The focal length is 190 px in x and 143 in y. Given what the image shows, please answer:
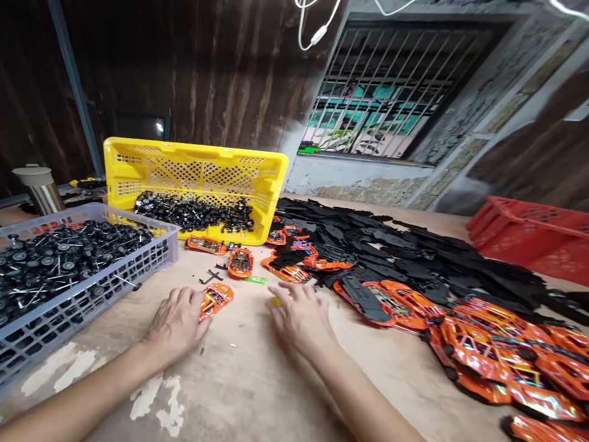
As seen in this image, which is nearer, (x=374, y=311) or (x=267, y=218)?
(x=374, y=311)

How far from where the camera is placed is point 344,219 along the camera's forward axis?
4.073 ft

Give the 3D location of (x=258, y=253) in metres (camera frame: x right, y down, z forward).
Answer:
(-0.120, 0.149, 0.665)

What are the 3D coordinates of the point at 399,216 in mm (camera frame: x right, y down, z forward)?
(762, -52, 1907)

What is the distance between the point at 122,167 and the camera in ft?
1.60

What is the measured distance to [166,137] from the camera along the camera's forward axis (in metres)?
3.37

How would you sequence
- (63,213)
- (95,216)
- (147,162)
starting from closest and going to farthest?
(63,213), (95,216), (147,162)

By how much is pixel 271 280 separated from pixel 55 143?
5.10 m

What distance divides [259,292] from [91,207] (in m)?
0.62

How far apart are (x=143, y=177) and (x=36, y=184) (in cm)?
36.5

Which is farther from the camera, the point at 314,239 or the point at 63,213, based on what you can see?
the point at 314,239

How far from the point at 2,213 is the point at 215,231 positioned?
1187mm

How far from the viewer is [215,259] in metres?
0.54

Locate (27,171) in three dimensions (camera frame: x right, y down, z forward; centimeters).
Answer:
(-85.6, -22.3, 36.3)

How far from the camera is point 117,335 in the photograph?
0.872 feet

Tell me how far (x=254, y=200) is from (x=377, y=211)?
1271 millimetres

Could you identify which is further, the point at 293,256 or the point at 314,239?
the point at 314,239

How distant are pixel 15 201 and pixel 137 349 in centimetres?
146.0

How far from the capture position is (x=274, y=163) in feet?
2.09

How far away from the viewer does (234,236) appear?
0.70 m

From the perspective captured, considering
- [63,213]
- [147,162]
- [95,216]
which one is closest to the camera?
[63,213]

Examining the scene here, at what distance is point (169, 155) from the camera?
63.0cm

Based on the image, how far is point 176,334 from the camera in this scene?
239 mm
